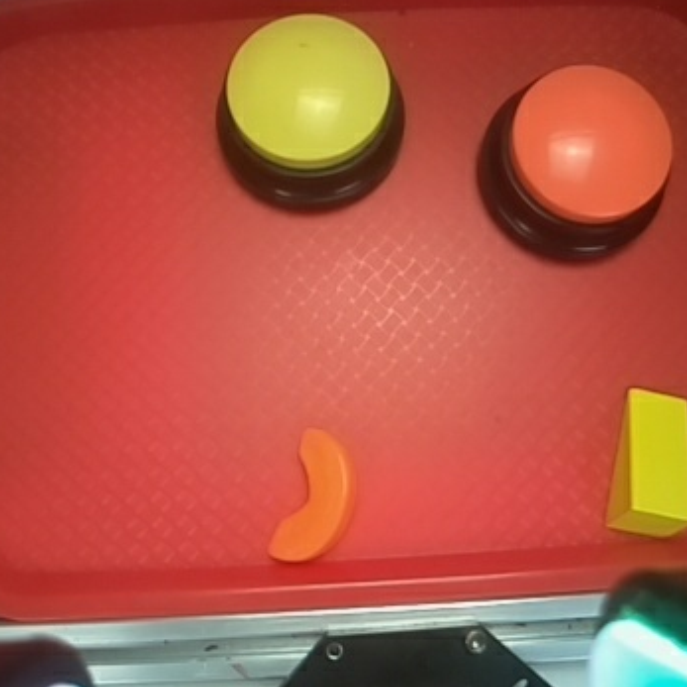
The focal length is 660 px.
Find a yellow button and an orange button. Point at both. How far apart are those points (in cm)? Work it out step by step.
Yellow button: at (309, 78), depth ≈ 26.7 cm
Orange button: at (590, 137), depth ≈ 26.7 cm
Offset in the image plane ≈ 12.0 cm
Depth offset = 26.7 − 26.7 = 0.0 cm
Distance = √(offset in the image plane² + depth offset²) = √(12.0² + 0.0²) = 12.0 cm
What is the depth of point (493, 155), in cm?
28.6
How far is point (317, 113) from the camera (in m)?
0.268
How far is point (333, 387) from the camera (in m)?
0.296
